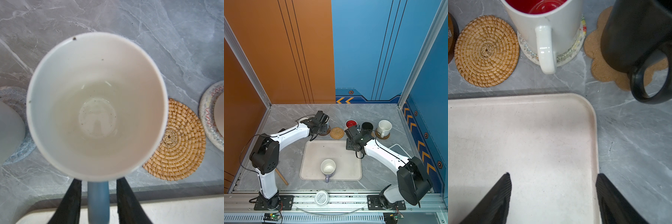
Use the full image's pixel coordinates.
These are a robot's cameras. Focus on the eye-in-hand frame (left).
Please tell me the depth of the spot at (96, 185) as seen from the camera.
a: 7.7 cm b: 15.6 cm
a
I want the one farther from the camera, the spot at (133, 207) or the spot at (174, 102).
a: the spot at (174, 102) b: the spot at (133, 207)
a
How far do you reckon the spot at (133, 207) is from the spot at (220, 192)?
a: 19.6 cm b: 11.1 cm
a
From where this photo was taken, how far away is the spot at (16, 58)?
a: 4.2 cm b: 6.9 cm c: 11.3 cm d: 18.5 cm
d
